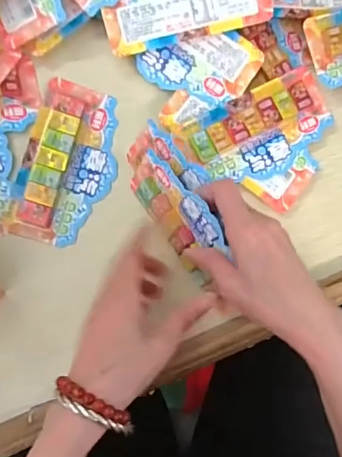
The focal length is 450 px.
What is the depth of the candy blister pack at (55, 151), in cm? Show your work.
Edge pixels: (92, 90), (41, 240)
True size ~ 14.3 cm
Apparent size = sqrt((92 - 41)**2 + (240 - 90)**2) = 158 px
Depth = focal length * true size / apparent size = 450 * 14.3 / 158 = 40.7 cm
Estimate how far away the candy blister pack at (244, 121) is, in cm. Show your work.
Edge pixels: (187, 157), (318, 85)
True size ~ 13.8 cm
Apparent size = sqrt((318 - 187)**2 + (157 - 85)**2) = 149 px
Depth = focal length * true size / apparent size = 450 * 13.8 / 149 = 41.7 cm
